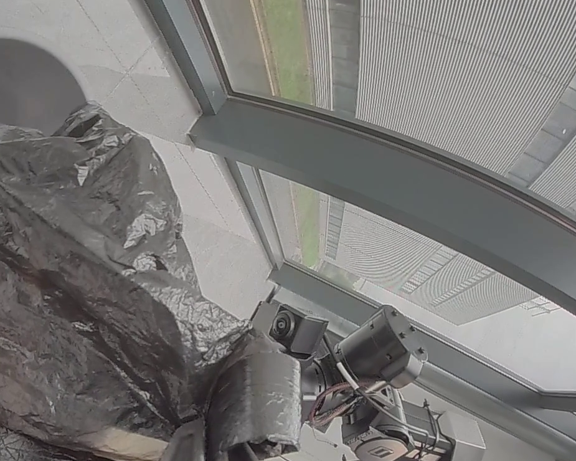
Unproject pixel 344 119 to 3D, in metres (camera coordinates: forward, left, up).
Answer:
(0.753, -0.135, 0.255)

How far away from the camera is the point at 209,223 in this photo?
1.07 meters

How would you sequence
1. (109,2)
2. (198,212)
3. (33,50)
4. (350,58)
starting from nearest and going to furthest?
(33,50) → (109,2) → (350,58) → (198,212)

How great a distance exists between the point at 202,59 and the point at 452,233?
628 mm

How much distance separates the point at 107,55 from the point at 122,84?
67 mm

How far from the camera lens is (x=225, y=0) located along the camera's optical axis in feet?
1.83

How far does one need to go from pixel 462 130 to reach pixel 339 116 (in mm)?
269

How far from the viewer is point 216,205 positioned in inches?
41.29

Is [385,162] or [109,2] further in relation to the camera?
[385,162]

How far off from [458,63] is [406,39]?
9.2 cm

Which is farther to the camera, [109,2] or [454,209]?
[454,209]

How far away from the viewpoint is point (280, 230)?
5.058 feet

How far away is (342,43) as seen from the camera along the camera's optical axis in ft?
1.87

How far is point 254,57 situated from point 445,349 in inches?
67.37

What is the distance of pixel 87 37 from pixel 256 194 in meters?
0.80

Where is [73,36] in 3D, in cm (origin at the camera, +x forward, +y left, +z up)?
(40.1, 31.9, 32.4)

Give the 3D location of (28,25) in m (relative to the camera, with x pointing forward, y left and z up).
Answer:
(0.327, 0.348, 0.312)

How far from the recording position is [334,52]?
59.3 cm

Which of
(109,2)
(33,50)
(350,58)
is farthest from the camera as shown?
(350,58)

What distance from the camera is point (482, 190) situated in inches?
26.68

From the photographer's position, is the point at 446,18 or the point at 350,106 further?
the point at 350,106

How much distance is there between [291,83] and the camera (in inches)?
28.32

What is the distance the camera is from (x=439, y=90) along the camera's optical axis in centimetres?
56.4
